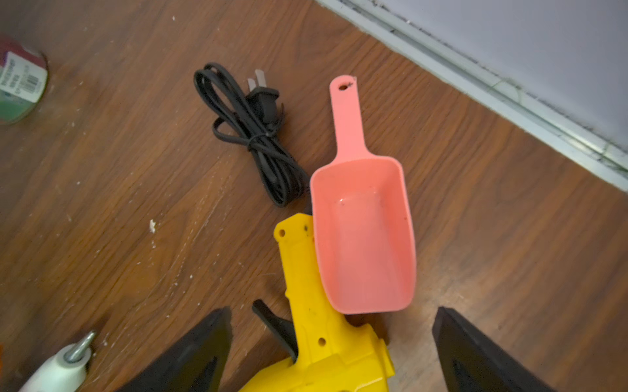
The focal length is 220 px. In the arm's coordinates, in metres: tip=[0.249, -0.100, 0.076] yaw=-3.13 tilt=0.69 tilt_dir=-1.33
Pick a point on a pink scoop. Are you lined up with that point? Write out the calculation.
Pink scoop: pixel (363, 237)
Going straight down, the gripper lands at: (344, 304)
Gap right in the image: about 0.011 m
Gap up in the image: about 0.036 m
Image right, in the arm's axes = (cos(yaw), sin(yaw)) = (cos(-3.13), sin(-3.13)) = (-1.000, -0.012)
Image up, in the arm's axes = (-sin(yaw), cos(yaw)) = (0.012, -1.000)
Move = gap right * image right + gap up * image up = 0.011 * (-1.000, -0.012) + 0.036 * (0.012, -1.000) = (-0.011, -0.036) m
Target = tip + move = (0.249, -0.100) + (-0.011, -0.036) = (0.238, -0.136) m
Distance to move = sqrt((-0.011)^2 + (-0.036)^2) = 0.038 m
Lined up (within 0.02 m)? 0.038 >= 0.02, so no
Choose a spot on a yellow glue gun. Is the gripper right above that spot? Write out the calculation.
Yellow glue gun: pixel (305, 288)
Going straight down, the gripper lands at: (344, 304)
Gap right in the image: about -0.024 m
Gap up in the image: about 0.007 m
Image right, in the arm's axes = (cos(yaw), sin(yaw)) = (cos(-3.13), sin(-3.13)) = (-1.000, -0.012)
Image up, in the arm's axes = (-sin(yaw), cos(yaw)) = (0.012, -1.000)
Move = gap right * image right + gap up * image up = -0.024 * (-1.000, -0.012) + 0.007 * (0.012, -1.000) = (0.024, -0.007) m
Target = tip + move = (0.249, -0.100) + (0.024, -0.007) = (0.273, -0.107) m
Distance to move = sqrt(0.024^2 + (-0.007)^2) = 0.025 m
Lined up (within 0.02 m)? 0.025 >= 0.02, so no
